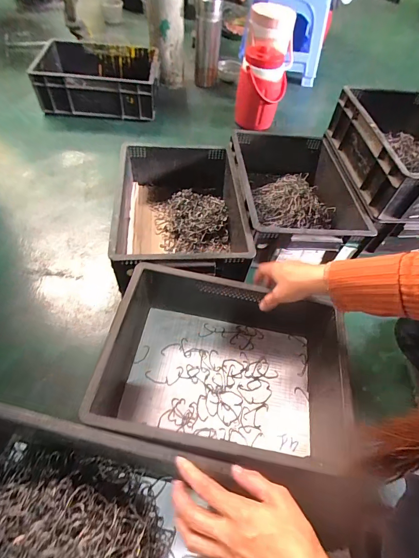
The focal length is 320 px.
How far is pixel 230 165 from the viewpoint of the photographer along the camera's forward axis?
70.5 centimetres

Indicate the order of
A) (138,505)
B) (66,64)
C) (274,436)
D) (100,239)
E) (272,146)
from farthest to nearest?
(66,64)
(272,146)
(100,239)
(274,436)
(138,505)

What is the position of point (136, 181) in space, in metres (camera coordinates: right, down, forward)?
(-0.178, -0.237, 0.776)

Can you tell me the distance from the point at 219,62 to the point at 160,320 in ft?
3.45

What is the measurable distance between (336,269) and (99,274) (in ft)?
1.51

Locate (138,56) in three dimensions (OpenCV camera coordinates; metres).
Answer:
(-0.227, -0.714, 1.024)

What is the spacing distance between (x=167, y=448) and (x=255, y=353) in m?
0.25

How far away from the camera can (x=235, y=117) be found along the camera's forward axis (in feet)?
3.33

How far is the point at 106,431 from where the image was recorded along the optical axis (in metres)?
0.36

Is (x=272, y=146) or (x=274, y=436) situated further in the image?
(x=272, y=146)

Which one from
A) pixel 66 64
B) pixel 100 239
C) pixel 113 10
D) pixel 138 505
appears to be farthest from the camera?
pixel 113 10

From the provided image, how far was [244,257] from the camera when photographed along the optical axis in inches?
21.64

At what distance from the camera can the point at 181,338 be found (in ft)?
1.85

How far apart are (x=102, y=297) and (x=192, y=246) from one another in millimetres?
211

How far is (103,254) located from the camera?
0.67m

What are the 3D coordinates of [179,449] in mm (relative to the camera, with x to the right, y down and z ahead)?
(-34, 191, 357)

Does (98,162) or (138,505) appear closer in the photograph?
(138,505)

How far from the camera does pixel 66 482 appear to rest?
37.6 centimetres

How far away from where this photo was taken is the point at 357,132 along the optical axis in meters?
0.71

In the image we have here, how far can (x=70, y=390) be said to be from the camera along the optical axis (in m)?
0.52

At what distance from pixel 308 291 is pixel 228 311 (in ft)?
0.61

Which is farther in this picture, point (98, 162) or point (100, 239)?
point (98, 162)

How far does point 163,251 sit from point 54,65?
0.84 meters
